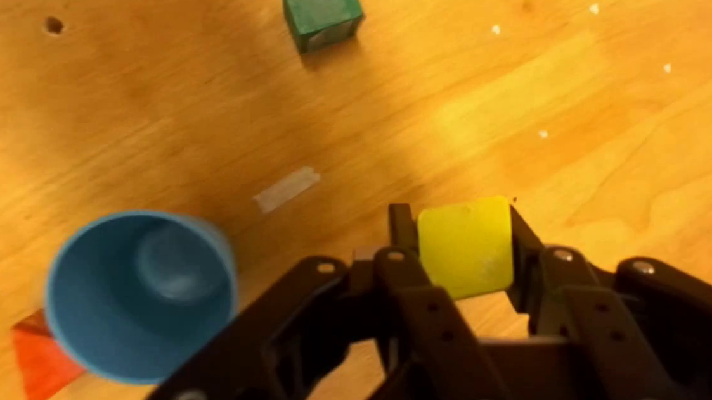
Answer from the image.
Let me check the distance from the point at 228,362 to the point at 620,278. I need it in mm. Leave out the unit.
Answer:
99
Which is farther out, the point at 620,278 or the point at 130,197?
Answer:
point at 130,197
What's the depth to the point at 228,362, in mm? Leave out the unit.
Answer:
88
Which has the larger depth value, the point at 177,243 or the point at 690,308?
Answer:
point at 177,243
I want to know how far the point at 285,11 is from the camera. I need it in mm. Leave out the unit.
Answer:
255
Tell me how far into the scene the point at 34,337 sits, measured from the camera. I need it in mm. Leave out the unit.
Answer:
262
